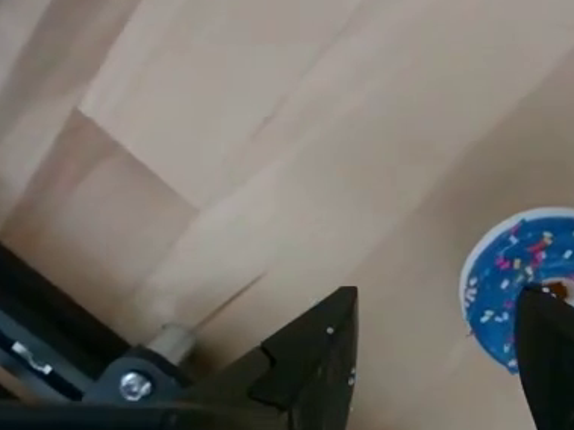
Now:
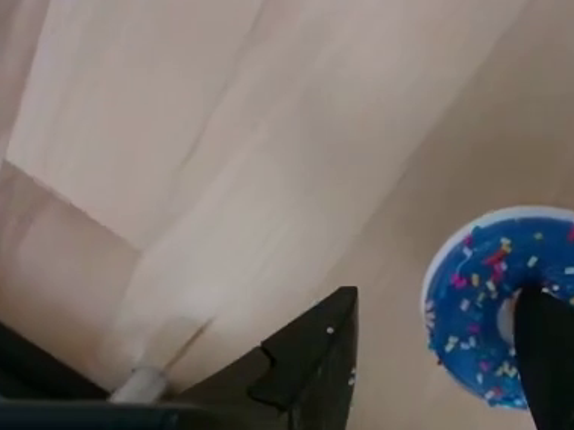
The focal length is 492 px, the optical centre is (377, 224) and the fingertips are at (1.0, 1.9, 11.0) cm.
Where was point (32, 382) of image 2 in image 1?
[73, 333]
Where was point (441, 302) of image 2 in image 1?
[483, 280]
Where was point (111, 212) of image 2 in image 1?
[174, 171]
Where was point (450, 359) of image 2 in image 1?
[482, 330]
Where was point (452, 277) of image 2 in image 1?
[496, 259]
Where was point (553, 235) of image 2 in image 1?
out of view
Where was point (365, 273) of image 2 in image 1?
[406, 255]
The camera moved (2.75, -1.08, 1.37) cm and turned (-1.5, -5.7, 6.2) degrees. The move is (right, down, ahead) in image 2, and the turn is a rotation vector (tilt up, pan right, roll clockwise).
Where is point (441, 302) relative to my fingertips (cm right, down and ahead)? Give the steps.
In image 1: (483, 280)
Lens distortion: small
With the camera's turn undone = (483, 280) rotated by (1.5, 5.7, -6.2) degrees = (540, 254)
Disparity in x = 540 - 441 = 99 px
Pixels from centre = 540 - 377 = 163 px
Depth = (focal length · move right - pixels from centre · move ahead) / disparity = (492 · 2.75 - 163 · 1.37) / 99 = (1353 - 223.31) / 99 = 1129.69 / 99 = 11.4 cm
Right of the camera = (x - centre x) · depth / focal length = (441 - 377) · 11.4 / 492 = 1.5 cm
Down from the camera = (y - centre y) · depth / focal length = (302 - 224) · 11.4 / 492 = 1.8 cm
Offset = (right, down, depth) - fingertips = (1.5, 1.8, 11.4) - (1.0, 1.9, 11.0) = (0.5, -0.1, 0.4) cm
Is that point where the fingertips would close? yes
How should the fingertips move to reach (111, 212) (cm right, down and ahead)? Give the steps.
In image 1: (174, 171)
Lens distortion: small
With the camera's turn undone = (174, 171) rotated by (1.5, 5.7, -6.2) degrees = (224, 179)
Disparity in x = 224 - 111 = 113 px
Pixels from centre = 224 - 377 = -153 px
Depth = (focal length · move right - pixels from centre · move ahead) / disparity = (492 · 2.75 - (-153) · 1.37) / 113 = (1353 - (-209.61)) / 113 = 1562.61 / 113 = 13.8 cm
Right of the camera = (x - centre x) · depth / focal length = (111 - 377) · 13.8 / 492 = -7.5 cm
Down from the camera = (y - centre y) · depth / focal length = (212 - 224) · 13.8 / 492 = -0.3 cm
Offset = (right, down, depth) - fingertips = (-7.5, -0.3, 13.8) - (1.0, 1.9, 11.0) = (-8.5, -2.2, 2.8) cm
Is that point where the fingertips would close? no
